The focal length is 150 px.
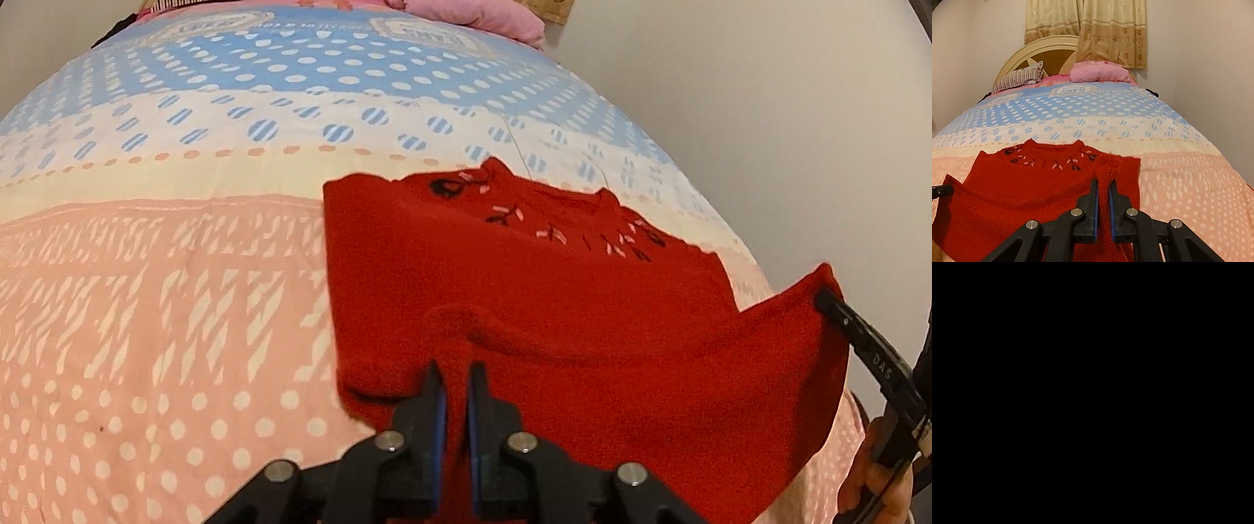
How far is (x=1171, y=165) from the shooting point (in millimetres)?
281

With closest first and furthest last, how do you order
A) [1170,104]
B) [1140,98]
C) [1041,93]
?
[1140,98]
[1041,93]
[1170,104]

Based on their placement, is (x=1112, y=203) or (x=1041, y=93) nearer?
(x=1112, y=203)

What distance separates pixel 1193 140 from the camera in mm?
389

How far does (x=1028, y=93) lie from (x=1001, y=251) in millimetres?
1049

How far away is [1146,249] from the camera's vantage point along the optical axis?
1.66 inches

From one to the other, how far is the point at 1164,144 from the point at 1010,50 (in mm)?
1907

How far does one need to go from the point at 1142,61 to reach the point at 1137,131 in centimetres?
138.9

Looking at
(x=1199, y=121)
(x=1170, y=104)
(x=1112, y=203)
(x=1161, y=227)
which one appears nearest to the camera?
(x=1161, y=227)

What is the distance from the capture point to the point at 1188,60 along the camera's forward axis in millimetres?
1210

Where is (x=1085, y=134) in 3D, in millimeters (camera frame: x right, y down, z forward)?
(-21, 9, 400)

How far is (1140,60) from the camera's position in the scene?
1.449m

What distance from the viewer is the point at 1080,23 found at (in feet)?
4.139

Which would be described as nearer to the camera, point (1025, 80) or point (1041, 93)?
point (1041, 93)

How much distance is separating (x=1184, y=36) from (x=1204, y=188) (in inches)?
70.13

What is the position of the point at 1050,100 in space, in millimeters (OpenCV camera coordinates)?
(-228, -166, 734)

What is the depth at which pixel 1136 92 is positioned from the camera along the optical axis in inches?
34.47

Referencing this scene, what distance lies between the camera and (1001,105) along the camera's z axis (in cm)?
78.7

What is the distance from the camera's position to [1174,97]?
1621mm

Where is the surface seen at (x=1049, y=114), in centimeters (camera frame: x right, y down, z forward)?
(-17.5, -6.8, 56.7)

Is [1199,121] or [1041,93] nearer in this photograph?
[1041,93]

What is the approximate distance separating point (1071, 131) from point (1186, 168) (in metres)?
0.323

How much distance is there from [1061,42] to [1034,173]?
1553 millimetres
